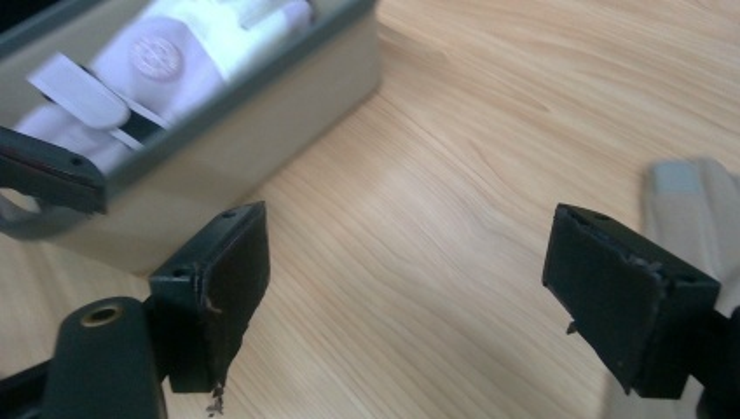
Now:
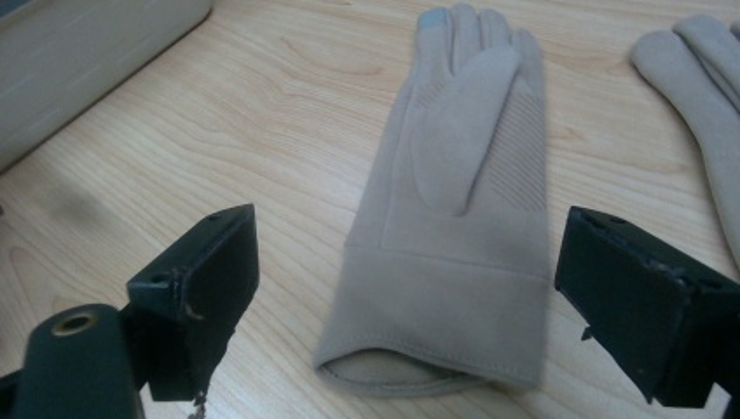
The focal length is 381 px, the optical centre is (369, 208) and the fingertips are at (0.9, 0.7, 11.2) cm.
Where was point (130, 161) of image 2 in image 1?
[312, 278]
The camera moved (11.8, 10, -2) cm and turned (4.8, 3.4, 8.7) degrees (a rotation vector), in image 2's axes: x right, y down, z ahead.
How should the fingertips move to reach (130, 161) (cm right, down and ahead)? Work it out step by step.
Match in image 1: (312, 278)
Lens distortion: small
With the camera's turn undone = (312, 278) rotated by (-4.8, -3.4, -8.7) degrees = (301, 322)
Shift in x = 301 - 130 = 171 px
Pixels from centre = 301 - 369 = -68 px
Depth = (focal length * move right - pixels from centre * move ahead) / shift = (381 * 11.8 - (-68) * (-2)) / 171 = (4495.8 - 136) / 171 = 4359.8 / 171 = 25.5 cm
Right of the camera ≈ -16.2 cm
Down from the camera ≈ -3.2 cm
From the fingertips = (right, down, depth) - fingertips = (-16.2, -3.2, 25.5) - (0.9, 0.7, 11.2) = (-17.1, -3.9, 14.3) cm
Between the fingers? no
